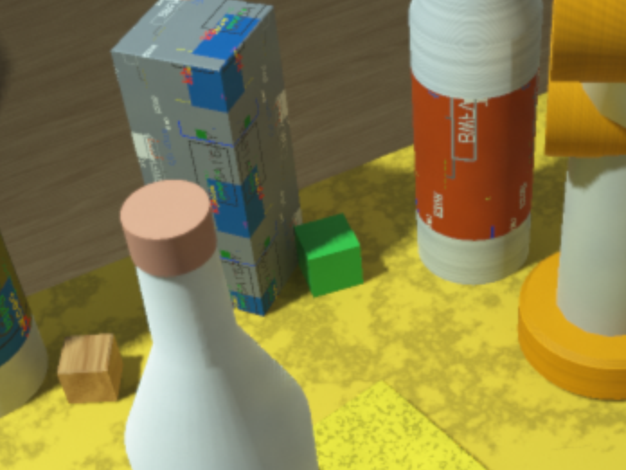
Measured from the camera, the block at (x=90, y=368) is 27.4 inches away.
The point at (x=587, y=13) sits 15.6 inches from the camera.
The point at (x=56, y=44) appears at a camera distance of 108.2 inches.
